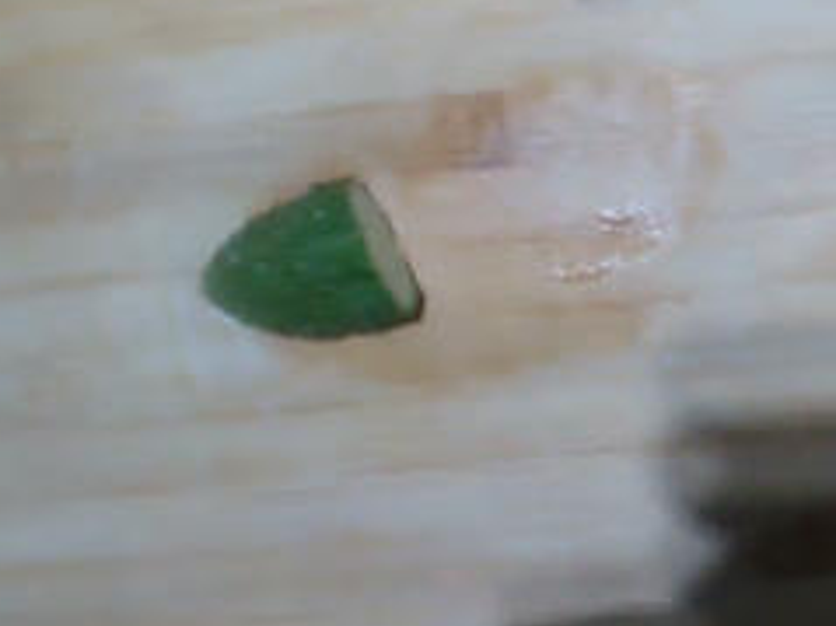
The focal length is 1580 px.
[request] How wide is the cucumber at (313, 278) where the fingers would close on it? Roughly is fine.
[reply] approximately 45 mm
